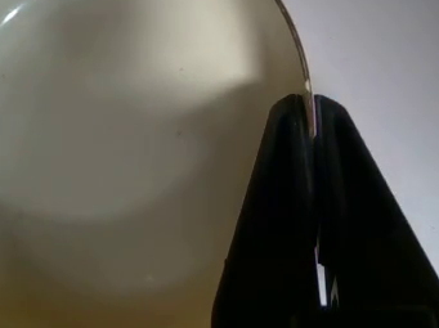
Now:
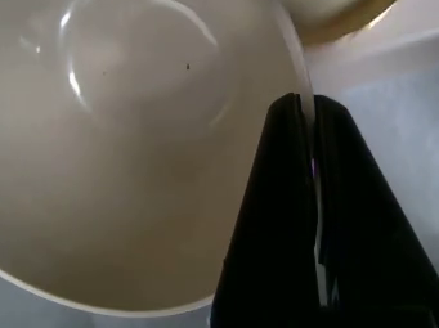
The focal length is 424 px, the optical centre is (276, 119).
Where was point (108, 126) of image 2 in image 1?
out of view
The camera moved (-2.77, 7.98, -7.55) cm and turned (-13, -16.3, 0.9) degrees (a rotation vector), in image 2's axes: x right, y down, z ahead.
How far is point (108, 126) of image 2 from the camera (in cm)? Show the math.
In image 1: out of view, so can't triangulate
Depth ~ 20.4 cm
